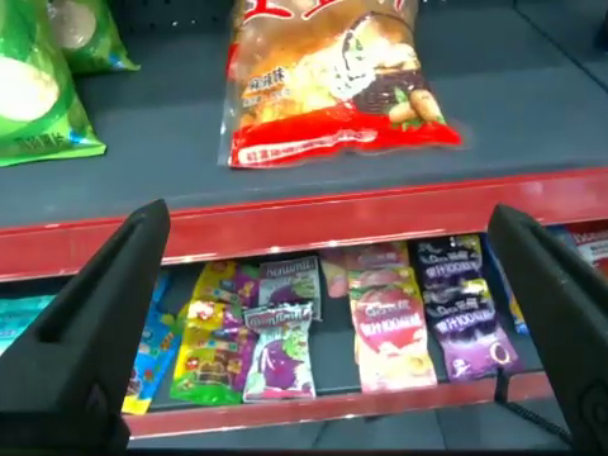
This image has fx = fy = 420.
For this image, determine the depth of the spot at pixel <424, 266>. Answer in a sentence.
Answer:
It's roughly 70.5 cm from the lens.
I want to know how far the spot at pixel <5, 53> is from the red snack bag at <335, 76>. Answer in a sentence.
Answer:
It's about 23.5 cm.
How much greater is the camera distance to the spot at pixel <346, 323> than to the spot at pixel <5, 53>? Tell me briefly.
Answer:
Estimated 35.6 cm.
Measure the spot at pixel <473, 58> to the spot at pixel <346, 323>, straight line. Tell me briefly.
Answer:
41.0 cm or so.
